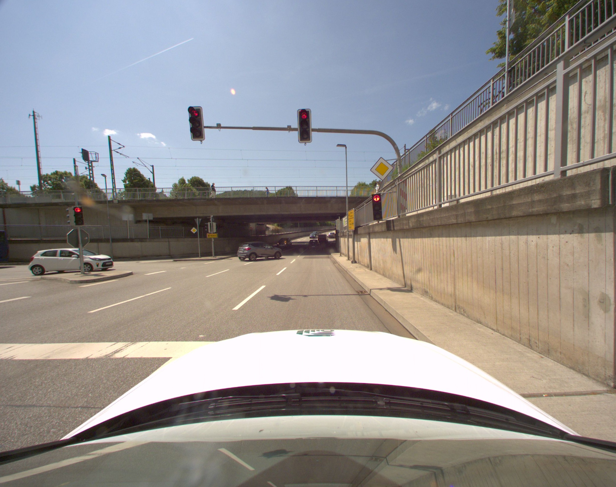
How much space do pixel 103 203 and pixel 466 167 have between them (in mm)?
31404

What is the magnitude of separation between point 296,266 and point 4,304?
11.1 m

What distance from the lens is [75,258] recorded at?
45.1 feet

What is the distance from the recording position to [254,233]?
138ft

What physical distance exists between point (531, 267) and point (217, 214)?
28953mm

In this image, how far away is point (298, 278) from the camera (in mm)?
10012

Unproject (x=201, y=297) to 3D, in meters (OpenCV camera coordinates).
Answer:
(-3.13, 1.55, 6.51)

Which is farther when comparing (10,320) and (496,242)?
(10,320)

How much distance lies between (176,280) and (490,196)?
35.5ft

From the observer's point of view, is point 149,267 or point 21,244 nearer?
point 149,267

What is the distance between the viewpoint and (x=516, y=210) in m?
2.81

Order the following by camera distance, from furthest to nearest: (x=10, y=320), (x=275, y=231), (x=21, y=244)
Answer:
(x=275, y=231)
(x=21, y=244)
(x=10, y=320)

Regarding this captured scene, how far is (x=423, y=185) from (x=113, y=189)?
29.7 metres

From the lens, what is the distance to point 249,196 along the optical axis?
29.0m

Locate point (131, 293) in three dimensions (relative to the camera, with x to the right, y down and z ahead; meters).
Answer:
(-5.70, 1.60, 7.27)

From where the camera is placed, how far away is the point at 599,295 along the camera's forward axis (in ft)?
6.97

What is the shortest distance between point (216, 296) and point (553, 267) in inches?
271

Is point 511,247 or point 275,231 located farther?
point 275,231

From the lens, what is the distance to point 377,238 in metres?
9.57

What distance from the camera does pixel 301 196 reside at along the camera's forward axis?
1044 inches

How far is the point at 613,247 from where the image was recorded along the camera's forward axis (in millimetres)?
2032

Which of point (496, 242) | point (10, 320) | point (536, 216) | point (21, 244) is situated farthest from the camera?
point (21, 244)

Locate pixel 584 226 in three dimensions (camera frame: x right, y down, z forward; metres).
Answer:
(2.60, -0.15, 2.20)
